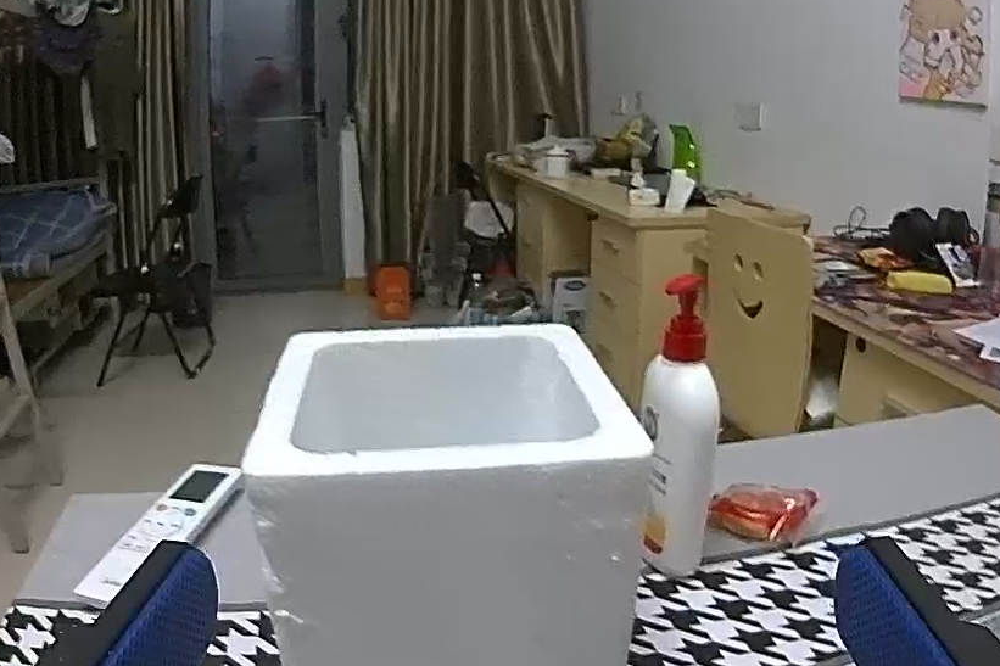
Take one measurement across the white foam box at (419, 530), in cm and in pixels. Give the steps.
Physical span ≈ 16.2 cm
Opposite edges: (256, 538), (645, 521)
Span in the image = √((645 - 256)² + (538 - 521)²) = 389 px
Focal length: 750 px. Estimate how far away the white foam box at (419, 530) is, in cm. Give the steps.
Distance = focal length × physical span / span in the image = 750 × 16.2 / 389 = 31.2 cm
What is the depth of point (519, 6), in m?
3.56
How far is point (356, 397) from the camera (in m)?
0.43
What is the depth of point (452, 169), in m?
3.31
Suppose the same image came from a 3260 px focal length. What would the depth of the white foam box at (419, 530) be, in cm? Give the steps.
Distance = focal length × physical span / span in the image = 3260 × 16.2 / 389 = 135.8 cm
